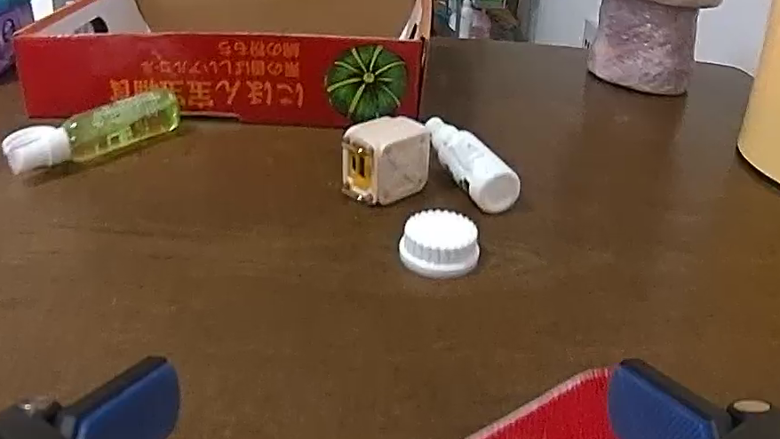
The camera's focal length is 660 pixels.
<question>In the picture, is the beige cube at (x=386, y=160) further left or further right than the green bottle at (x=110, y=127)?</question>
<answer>right</answer>
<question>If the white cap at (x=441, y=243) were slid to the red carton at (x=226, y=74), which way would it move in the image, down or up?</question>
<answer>up</answer>
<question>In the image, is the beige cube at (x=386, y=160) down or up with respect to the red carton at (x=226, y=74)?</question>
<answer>down</answer>
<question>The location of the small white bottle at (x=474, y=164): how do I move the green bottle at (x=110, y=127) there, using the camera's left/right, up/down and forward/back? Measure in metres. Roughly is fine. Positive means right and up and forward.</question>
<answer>[0.25, -0.03, -0.03]</answer>
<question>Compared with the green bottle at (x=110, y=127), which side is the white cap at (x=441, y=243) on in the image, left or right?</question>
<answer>right</answer>
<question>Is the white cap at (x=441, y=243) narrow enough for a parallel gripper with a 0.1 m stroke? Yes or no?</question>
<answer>Yes.</answer>
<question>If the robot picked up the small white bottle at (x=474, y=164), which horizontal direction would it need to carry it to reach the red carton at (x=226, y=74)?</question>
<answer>left</answer>
